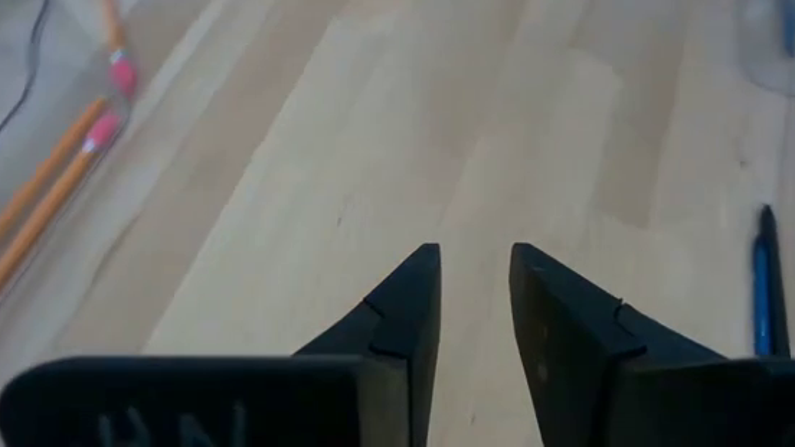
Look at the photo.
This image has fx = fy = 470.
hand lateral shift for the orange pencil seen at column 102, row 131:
236 mm left
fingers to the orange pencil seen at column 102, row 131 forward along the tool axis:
213 mm
